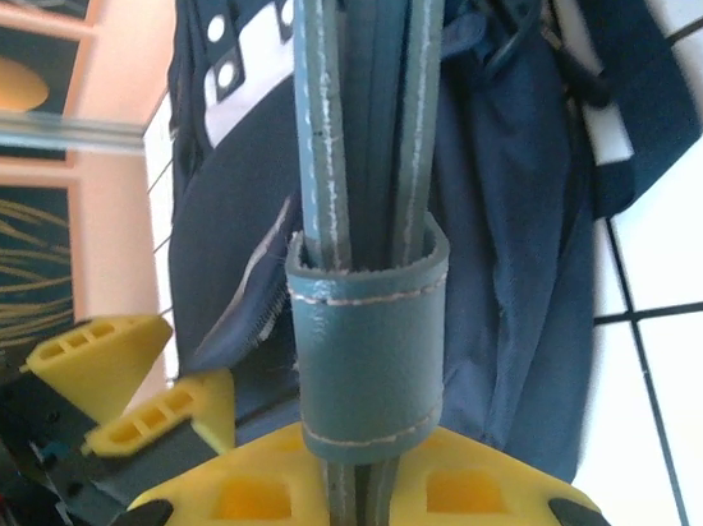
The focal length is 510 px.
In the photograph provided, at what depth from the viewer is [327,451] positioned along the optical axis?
63 mm

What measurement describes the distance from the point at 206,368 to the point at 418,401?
0.17m

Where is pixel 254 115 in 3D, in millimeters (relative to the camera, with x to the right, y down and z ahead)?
(-50, -76, 260)

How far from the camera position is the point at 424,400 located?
0.06 m

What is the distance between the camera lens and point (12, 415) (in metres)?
0.21

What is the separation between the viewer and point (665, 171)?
191 millimetres

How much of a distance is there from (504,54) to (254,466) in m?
0.18

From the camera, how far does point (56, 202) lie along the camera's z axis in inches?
31.83

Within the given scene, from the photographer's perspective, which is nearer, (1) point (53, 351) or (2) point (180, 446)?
(2) point (180, 446)

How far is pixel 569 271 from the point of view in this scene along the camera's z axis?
0.704ft

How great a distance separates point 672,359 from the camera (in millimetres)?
194

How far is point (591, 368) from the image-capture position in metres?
0.22

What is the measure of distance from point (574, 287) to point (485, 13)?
11.7cm

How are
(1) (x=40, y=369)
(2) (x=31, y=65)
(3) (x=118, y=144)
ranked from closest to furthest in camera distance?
(1) (x=40, y=369) < (2) (x=31, y=65) < (3) (x=118, y=144)

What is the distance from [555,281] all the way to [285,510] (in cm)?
17.8

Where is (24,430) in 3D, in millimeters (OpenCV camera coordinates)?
(-136, 70, 207)

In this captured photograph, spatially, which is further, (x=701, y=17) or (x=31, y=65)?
(x=31, y=65)

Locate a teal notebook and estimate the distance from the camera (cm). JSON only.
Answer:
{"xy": [367, 331], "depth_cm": 5.7}
